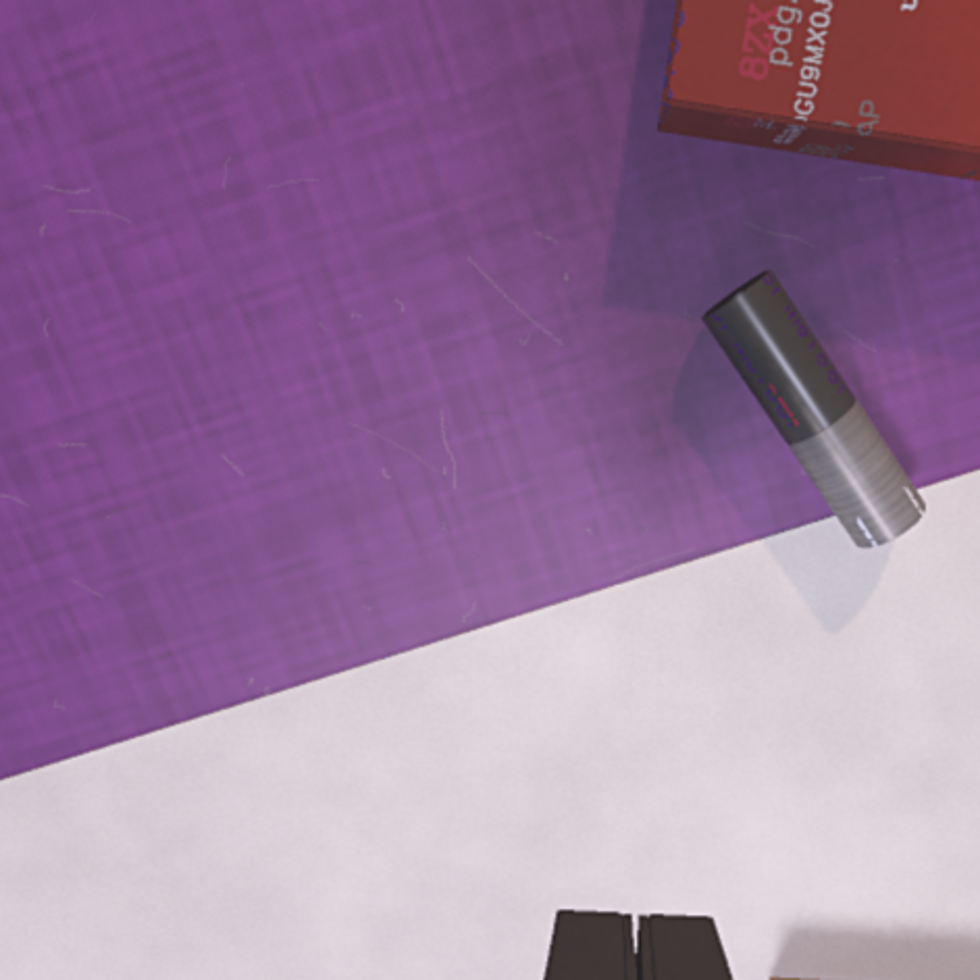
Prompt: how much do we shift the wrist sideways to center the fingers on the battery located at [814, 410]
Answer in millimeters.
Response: right: 42 millimeters

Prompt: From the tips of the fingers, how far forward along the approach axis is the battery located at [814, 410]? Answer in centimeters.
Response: about 7.6 centimeters

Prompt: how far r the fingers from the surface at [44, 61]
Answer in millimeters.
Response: about 218 millimeters

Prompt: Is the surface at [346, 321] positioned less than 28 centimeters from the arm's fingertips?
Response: yes

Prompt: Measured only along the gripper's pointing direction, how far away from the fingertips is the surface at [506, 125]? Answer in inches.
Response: about 3.7 inches

